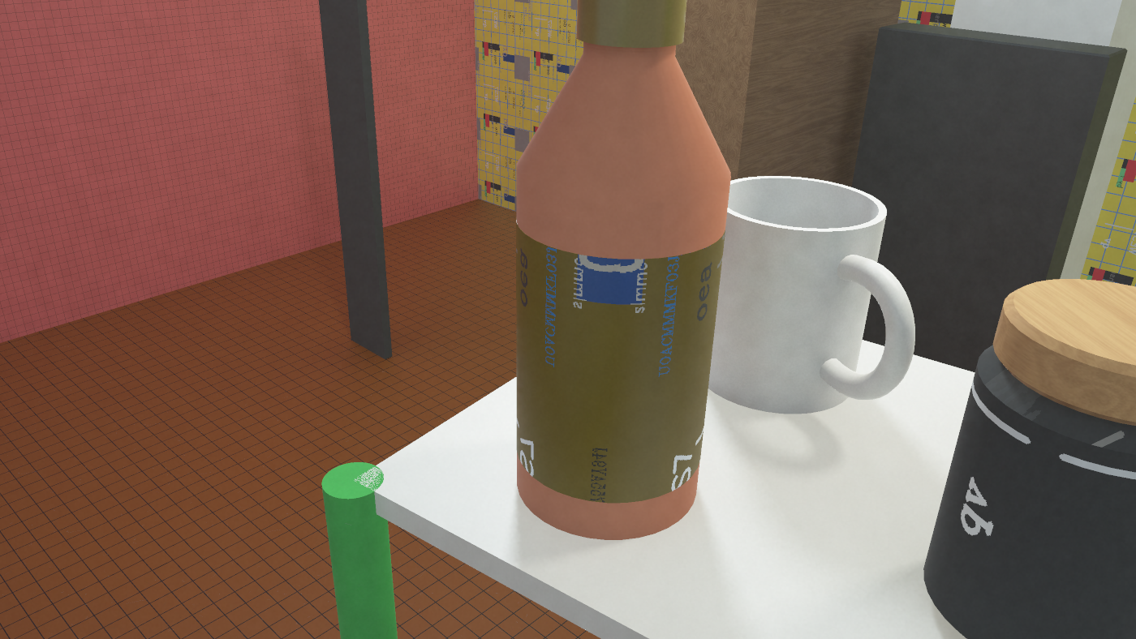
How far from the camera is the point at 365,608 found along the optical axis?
32.4cm

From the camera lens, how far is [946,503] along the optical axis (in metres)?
0.249

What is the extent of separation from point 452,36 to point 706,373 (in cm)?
424.7

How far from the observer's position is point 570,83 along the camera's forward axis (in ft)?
0.811

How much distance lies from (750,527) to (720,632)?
1.94 inches

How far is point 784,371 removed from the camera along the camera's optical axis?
34.9 cm

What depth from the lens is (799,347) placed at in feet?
1.128

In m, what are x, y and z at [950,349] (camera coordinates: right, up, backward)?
(0.907, -0.072, -2.089)

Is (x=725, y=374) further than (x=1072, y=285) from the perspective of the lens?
Yes

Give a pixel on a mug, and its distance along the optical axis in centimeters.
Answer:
[804, 298], 33.4 centimeters

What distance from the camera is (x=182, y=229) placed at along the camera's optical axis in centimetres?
353.5

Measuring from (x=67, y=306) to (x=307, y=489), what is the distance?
1521mm

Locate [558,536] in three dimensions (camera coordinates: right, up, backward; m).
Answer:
(-0.003, -0.071, -0.287)

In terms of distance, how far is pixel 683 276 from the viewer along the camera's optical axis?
0.250 m

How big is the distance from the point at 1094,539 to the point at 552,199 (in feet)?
0.524

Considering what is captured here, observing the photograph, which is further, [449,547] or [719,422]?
[719,422]

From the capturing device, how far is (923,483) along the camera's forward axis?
1.041 ft
